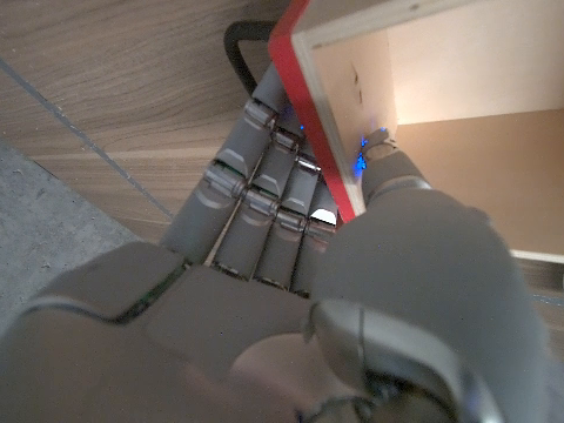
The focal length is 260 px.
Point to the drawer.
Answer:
(468, 129)

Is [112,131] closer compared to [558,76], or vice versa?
[558,76]

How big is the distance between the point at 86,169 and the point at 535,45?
54.4 cm

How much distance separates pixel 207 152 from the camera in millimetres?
296

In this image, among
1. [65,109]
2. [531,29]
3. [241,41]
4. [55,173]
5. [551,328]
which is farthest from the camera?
[55,173]

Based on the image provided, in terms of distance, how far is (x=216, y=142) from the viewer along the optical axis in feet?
0.916

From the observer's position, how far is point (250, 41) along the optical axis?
0.181m

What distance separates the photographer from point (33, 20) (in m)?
0.227

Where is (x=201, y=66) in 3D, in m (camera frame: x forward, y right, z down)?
(0.210, -0.063, -0.105)

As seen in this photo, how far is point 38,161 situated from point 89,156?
167mm

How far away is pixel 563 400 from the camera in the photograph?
44.2cm

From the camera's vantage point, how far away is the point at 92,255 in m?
0.582

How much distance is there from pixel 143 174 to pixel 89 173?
0.134m

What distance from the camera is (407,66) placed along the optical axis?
152 mm

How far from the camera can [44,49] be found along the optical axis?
0.250 metres

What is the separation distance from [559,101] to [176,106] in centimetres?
27.6

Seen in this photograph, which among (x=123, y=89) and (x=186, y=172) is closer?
(x=123, y=89)

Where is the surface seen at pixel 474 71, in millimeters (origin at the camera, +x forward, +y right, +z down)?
(143, 105, -70)
